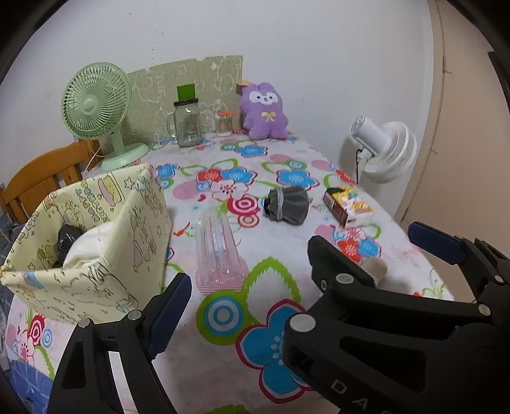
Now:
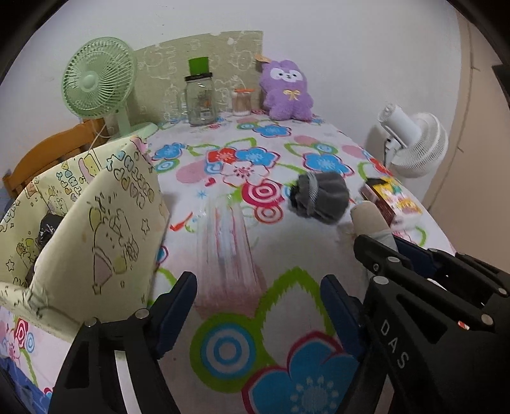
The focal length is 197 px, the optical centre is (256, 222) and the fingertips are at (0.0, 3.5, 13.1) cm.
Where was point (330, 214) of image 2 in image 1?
[294, 218]
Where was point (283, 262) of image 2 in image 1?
[260, 254]
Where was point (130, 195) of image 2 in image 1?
[150, 208]
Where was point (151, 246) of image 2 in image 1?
[162, 246]
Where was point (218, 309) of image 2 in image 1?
[215, 287]
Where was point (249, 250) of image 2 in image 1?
[235, 247]
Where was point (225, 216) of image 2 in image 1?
[216, 223]
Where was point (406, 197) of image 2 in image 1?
[360, 201]
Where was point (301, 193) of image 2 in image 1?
[272, 204]
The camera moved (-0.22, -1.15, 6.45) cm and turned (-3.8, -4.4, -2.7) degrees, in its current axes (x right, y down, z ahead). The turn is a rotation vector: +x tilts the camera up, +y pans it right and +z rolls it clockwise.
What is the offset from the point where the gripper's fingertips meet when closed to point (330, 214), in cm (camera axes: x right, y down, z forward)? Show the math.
Match in image 1: (294, 218)
Lens distortion: too large to triangulate
Depth ≈ 17.8 cm
Right of the camera ≈ 7.0 cm
Down from the camera ≈ -0.7 cm
From the fingertips = (right, down, depth) − fingertips = (7.0, -0.7, 17.8) − (0.0, 3.5, 13.1) = (7.0, -4.2, 4.7) cm
If I closed now, would that point be between the fingertips? no
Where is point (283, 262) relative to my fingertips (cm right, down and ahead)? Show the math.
Match in image 1: (260, 254)
Lens distortion: small
Corrected for the turn = (260, 254) rotated by (3.8, 4.4, 2.7) degrees = (274, 241)
Shift in y = 241 − 262 = -21 px
Pixels from centre = 241 − 222 = 19 px
Depth = (focal length × move down − pixels from centre × move ahead) / shift = (197 × (-1.15) − 19 × 6.45) / (-21) = (-226.55 − 122.55) / (-21) = -349.1 / (-21) = 16.6 cm
Right of the camera = (x − centre x) × depth / focal length = (283 − 256) × 16.6 / 197 = 2.3 cm
Down from the camera = (y − centre y) × depth / focal length = (262 − 222) × 16.6 / 197 = 3.4 cm
From the fingertips = (right, down, depth) − fingertips = (2.3, 3.4, 16.6) − (0.0, 3.5, 13.1) = (2.3, -0.1, 3.5) cm
If I closed now, would that point be between the fingertips? no
